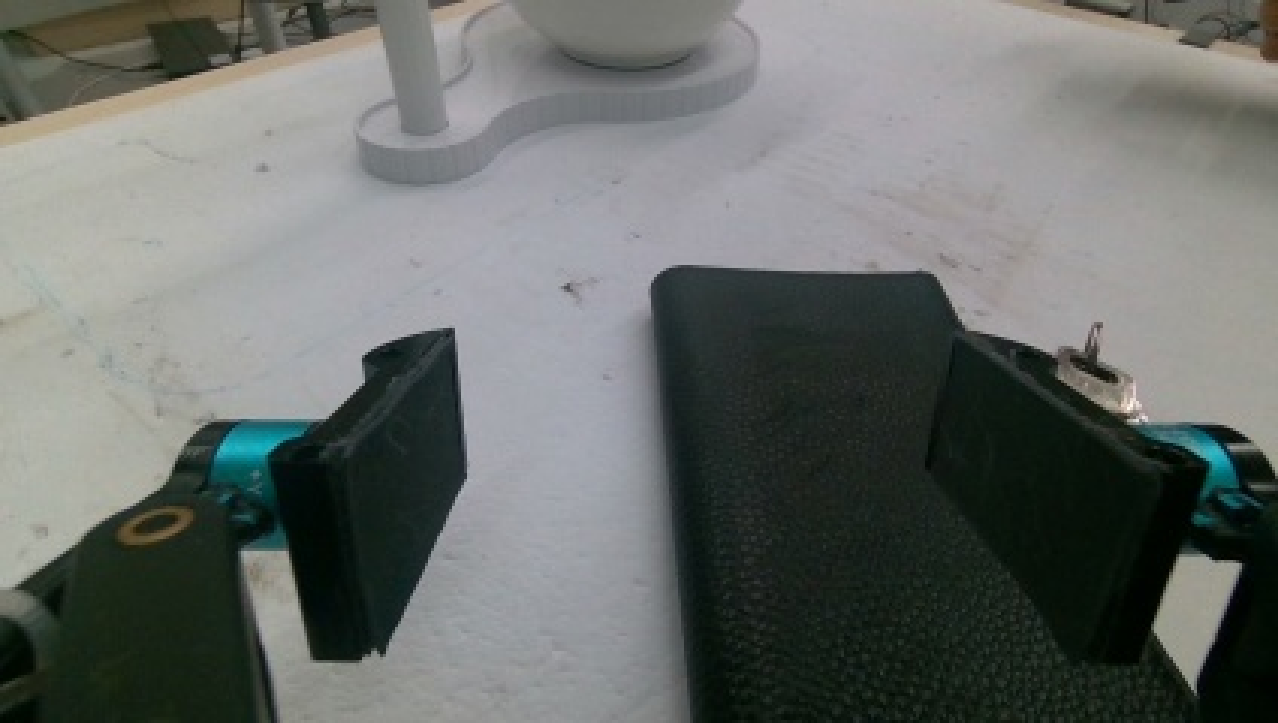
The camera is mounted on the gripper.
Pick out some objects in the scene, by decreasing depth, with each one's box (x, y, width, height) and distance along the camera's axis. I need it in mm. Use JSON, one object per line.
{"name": "white plastic stand", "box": [356, 6, 404, 178], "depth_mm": 317}
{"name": "black leather notebook", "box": [651, 268, 543, 455], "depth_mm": 136}

